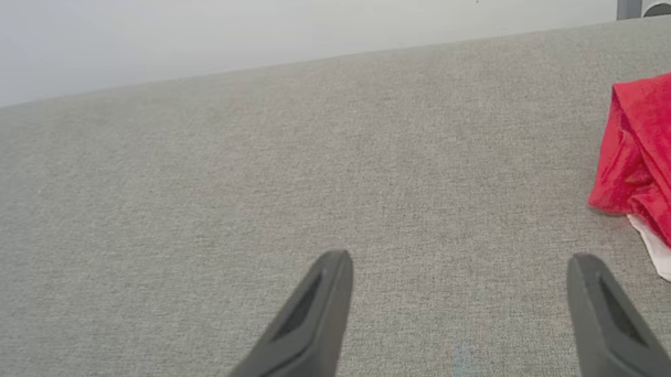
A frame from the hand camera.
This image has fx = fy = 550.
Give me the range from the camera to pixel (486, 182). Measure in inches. 12.0
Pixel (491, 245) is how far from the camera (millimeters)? 272
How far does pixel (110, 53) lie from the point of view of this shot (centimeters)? 79.0
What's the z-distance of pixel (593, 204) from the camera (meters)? 0.261
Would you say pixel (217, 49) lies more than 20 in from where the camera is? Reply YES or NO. YES
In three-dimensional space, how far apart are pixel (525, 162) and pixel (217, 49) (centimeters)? 54.3
